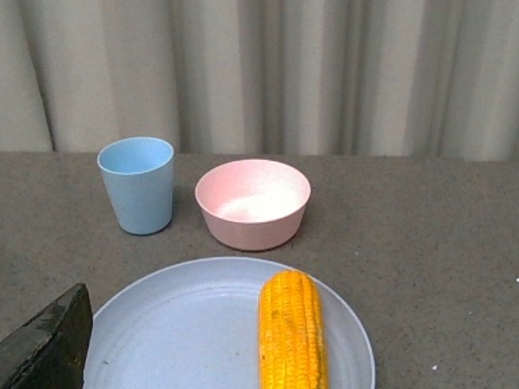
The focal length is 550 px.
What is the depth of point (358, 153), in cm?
75.6
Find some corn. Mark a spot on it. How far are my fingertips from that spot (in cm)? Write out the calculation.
Where the fingertips would meet: at (304, 297), depth ≈ 10.0 cm
Corn: at (293, 360), depth ≈ 37.6 cm
Forward = object depth − fingertip depth = 37.6 − 10.0 = 27.6 cm
Right of the fingertips ≈ 1.4 cm
Down from the fingertips ≈ 10.5 cm
Total distance = √(forward² + right² + down²) = √(27.6² + 1.4² + 10.5²) = 29.6 cm
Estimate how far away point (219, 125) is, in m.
0.73
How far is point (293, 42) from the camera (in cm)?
68.1
